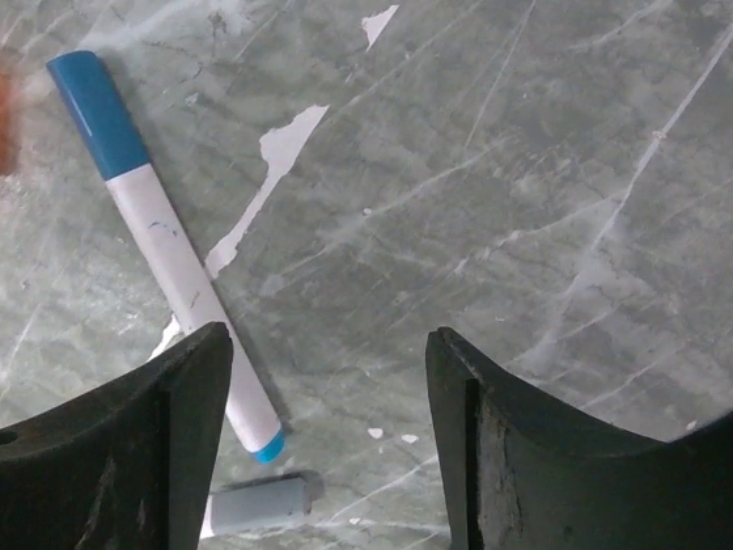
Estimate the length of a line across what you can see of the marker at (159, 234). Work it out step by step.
Physical size ≈ 12.1 cm
Edges: (69, 54), (272, 459)
Apparent size = √((272 − 69)² + (459 − 54)²) = 453 px
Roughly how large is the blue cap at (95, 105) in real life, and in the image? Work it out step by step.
Physical size ≈ 3.0 cm
Edges: (69, 54), (128, 171)
Apparent size = √((128 − 69)² + (171 − 54)²) = 131 px
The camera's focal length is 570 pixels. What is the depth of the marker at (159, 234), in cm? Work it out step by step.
Distance from the camera = focal length × physical size ÷ apparent size = 570 × 12.1 ÷ 453 = 15.2 cm
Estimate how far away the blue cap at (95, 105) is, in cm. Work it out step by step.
Distance from the camera = focal length × physical size ÷ apparent size = 570 × 3.0 ÷ 131 = 13.1 cm
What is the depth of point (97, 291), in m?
0.163
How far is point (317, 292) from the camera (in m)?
0.162
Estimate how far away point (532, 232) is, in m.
0.155
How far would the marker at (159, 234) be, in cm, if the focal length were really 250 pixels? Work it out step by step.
Distance from the camera = focal length × physical size ÷ apparent size = 250 × 12.1 ÷ 453 = 6.7 cm
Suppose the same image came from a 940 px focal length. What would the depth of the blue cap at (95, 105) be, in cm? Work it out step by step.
Distance from the camera = focal length × physical size ÷ apparent size = 940 × 3.0 ÷ 131 = 21.5 cm
